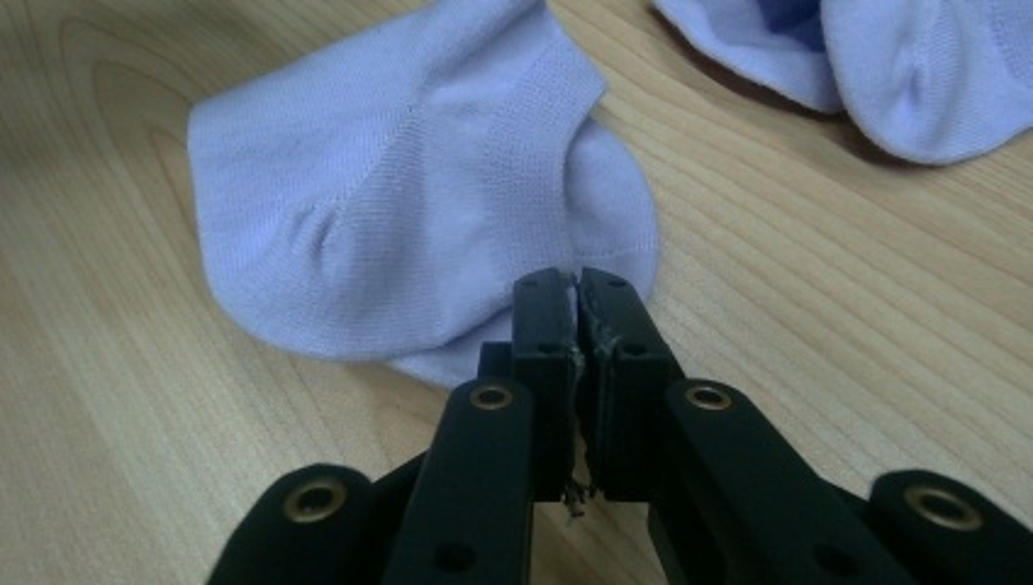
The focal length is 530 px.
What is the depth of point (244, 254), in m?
0.092
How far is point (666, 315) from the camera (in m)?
0.116
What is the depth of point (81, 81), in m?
0.158
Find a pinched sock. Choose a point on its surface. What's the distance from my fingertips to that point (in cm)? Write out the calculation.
Where the fingertips would meet: pixel (557, 332), depth ≈ 11.2 cm
Pinched sock: pixel (378, 159), depth ≈ 9.5 cm
Forward = object depth - fingertip depth = 9.5 - 11.2 = -1.7 cm
Right of the fingertips ≈ -3.3 cm
Down from the fingertips ≈ -3.2 cm
Straight-line distance = √(forward² + right² + down²) = √((-1.7)² + (-3.3)² + (-3.2)²) = 4.9 cm
